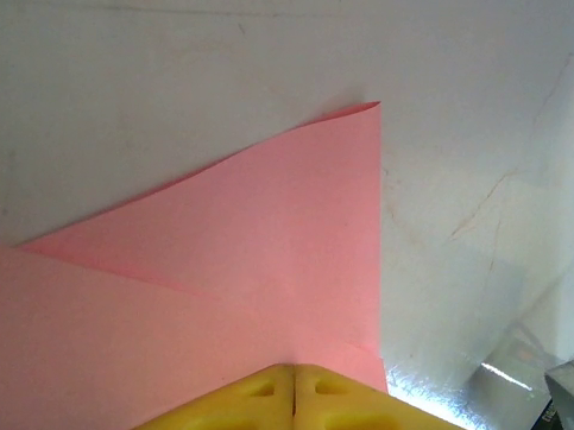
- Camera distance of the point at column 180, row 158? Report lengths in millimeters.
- ~61 mm
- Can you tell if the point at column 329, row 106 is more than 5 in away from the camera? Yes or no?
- No
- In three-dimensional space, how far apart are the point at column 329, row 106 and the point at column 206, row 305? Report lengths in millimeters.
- ~38 mm
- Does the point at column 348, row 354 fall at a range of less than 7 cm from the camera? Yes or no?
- No
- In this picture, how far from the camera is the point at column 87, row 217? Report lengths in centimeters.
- ~5.4 cm
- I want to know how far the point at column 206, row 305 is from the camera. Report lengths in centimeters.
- ~7.1 cm
